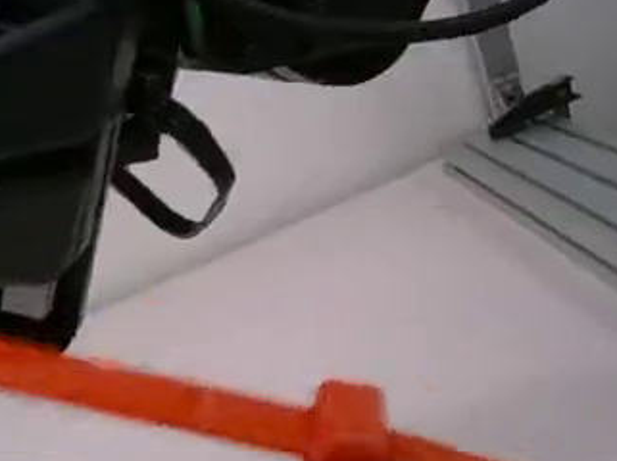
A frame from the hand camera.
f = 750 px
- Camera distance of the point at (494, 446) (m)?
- About 0.459 m
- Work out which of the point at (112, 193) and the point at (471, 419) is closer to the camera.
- The point at (471, 419)
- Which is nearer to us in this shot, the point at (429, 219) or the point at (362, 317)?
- The point at (362, 317)
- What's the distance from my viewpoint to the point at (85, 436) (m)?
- About 0.660 m
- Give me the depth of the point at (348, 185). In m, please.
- About 0.915 m
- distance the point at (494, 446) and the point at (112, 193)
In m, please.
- About 0.569 m
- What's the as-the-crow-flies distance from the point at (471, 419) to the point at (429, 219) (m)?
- About 0.325 m
